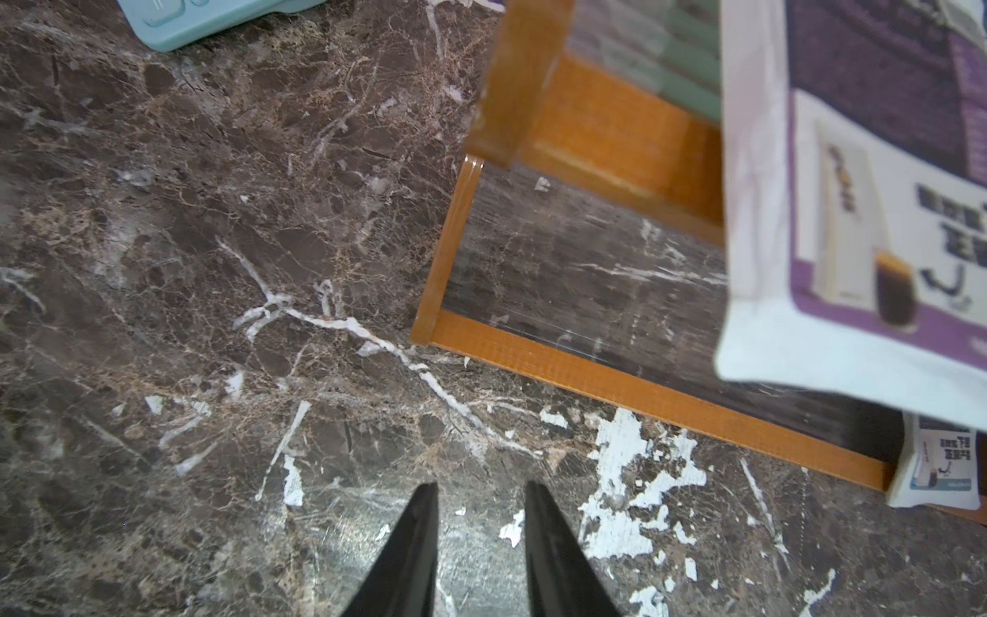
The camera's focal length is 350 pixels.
1. How far ahead along the tool axis is the calculator from the TCP in cm?
Estimated 17.3 centimetres.
2. Tell me the horizontal and vertical moves to align the end effector with the calculator. Use cm.
Move the gripper 17.2 centimetres left and 13.3 centimetres up.
